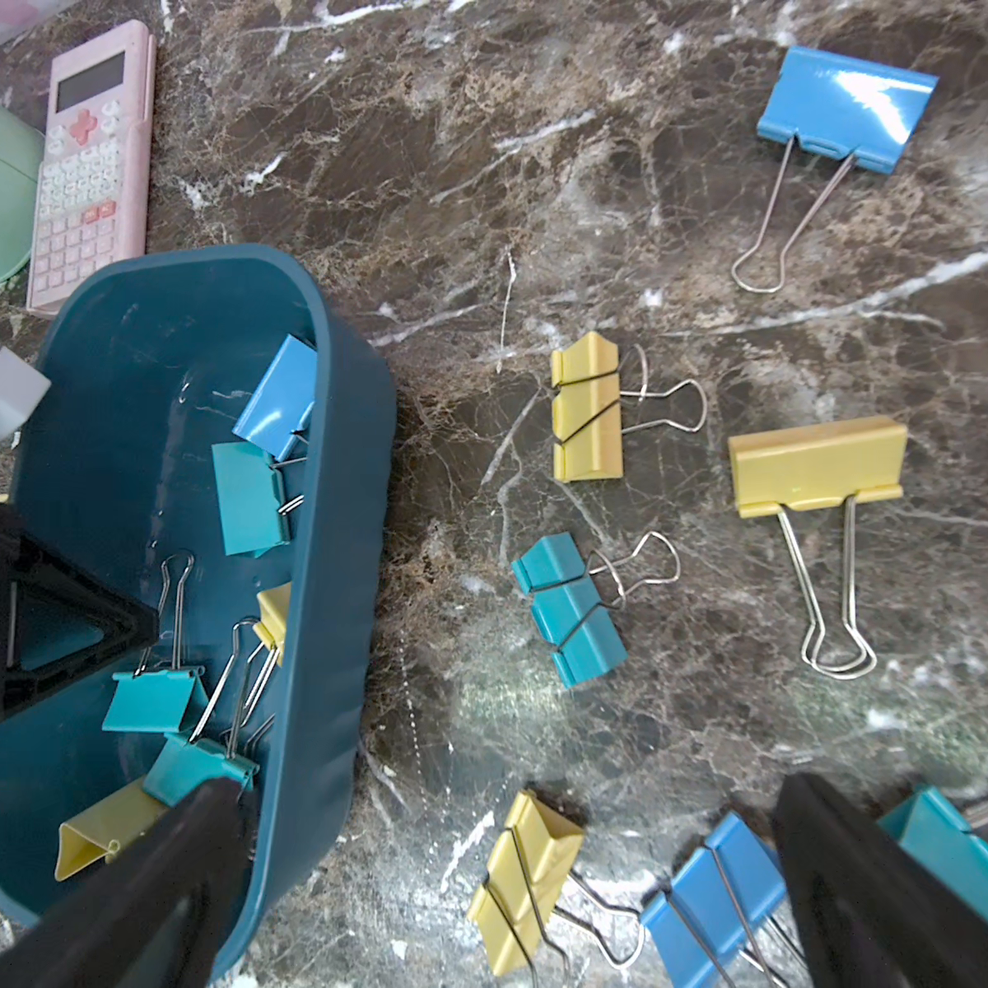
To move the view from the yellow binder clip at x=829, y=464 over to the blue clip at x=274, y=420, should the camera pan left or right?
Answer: left
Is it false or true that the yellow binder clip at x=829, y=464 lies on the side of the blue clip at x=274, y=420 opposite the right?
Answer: false
